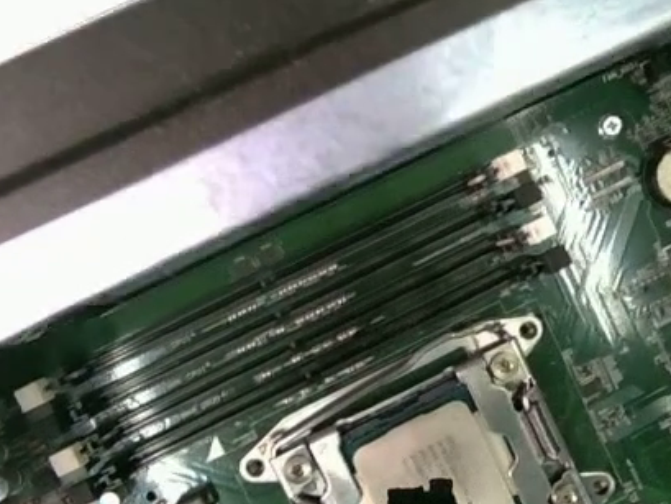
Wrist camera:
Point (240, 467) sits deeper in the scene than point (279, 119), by fifteen centimetres.
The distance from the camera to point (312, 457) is twenty centimetres.
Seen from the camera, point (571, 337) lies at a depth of twenty centimetres.
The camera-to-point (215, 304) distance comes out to twenty centimetres.
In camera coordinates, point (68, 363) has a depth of twenty centimetres.
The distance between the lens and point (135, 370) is twenty centimetres.
